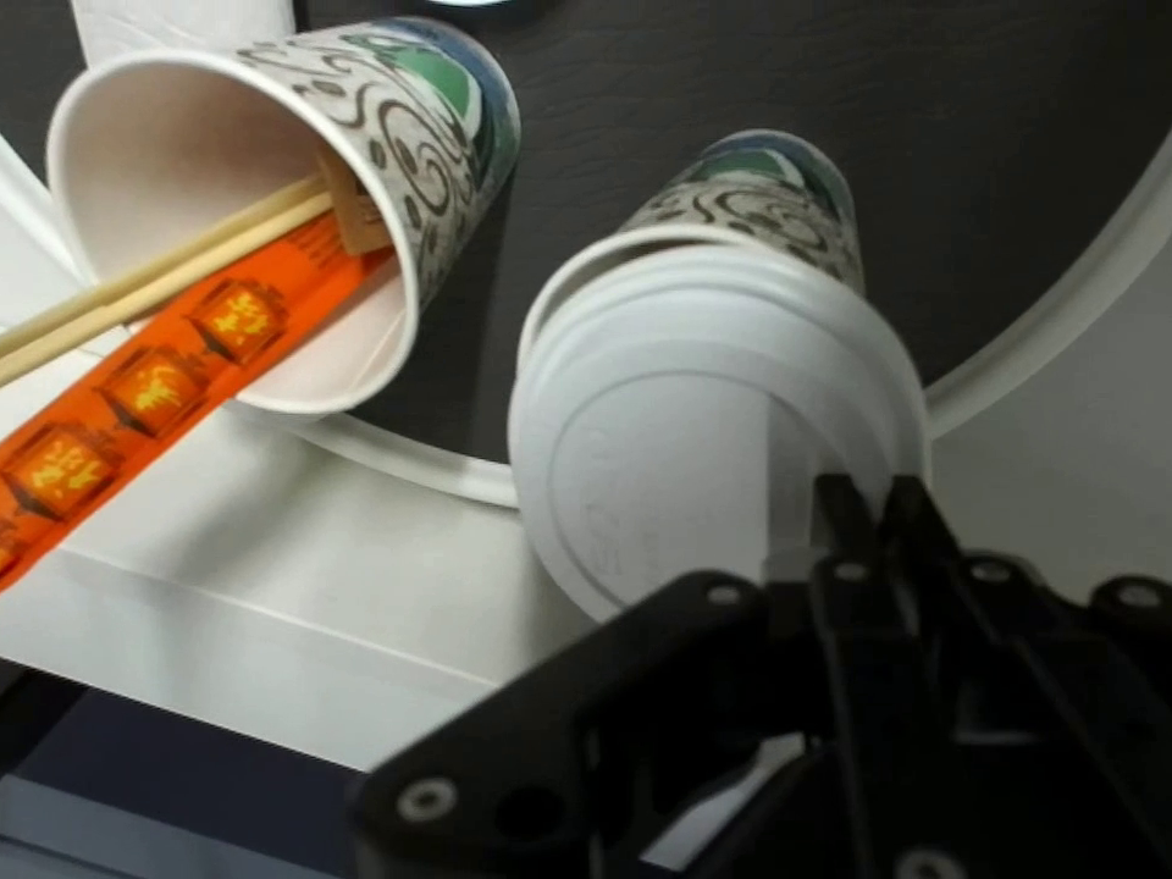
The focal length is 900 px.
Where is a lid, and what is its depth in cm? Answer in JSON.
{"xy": [672, 452], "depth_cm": 17.7}
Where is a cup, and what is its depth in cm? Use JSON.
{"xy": [772, 203], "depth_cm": 21.4}
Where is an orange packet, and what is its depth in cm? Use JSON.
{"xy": [149, 396], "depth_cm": 21.6}
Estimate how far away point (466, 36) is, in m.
0.278
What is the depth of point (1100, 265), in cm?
28.6
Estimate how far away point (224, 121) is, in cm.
22.6
